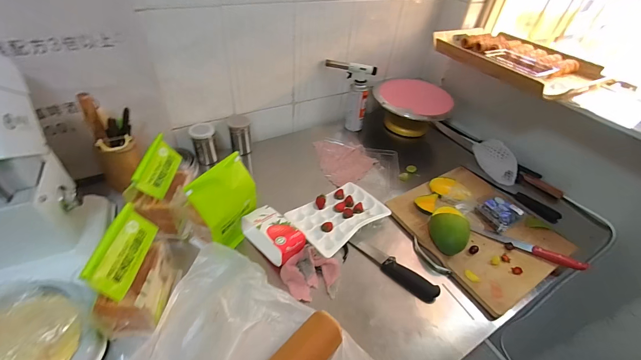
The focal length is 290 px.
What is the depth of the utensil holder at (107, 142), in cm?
72.0
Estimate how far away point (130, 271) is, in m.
0.466
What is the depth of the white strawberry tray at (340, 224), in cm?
72.9
